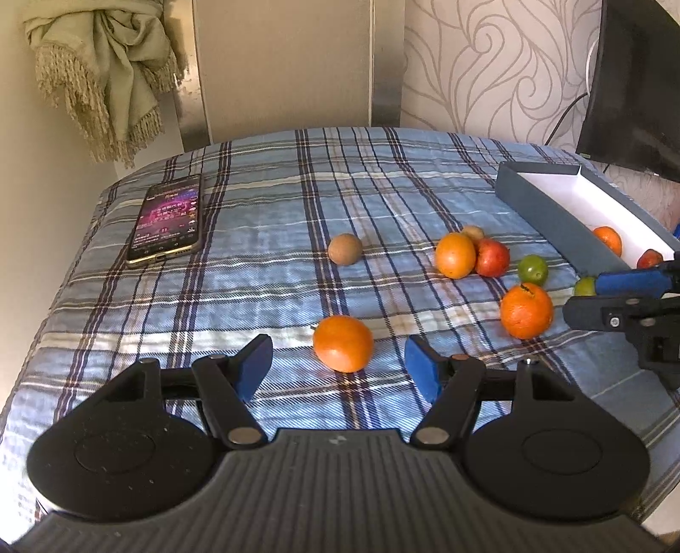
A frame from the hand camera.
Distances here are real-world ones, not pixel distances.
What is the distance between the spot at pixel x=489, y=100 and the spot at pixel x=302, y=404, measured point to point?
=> 669 mm
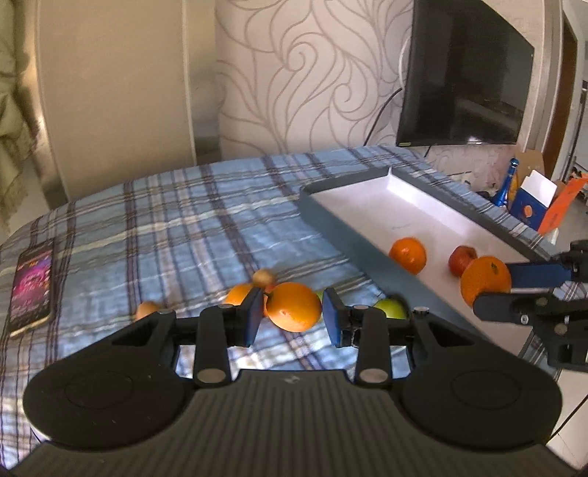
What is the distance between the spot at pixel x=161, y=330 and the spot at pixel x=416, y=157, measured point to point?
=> 653 mm
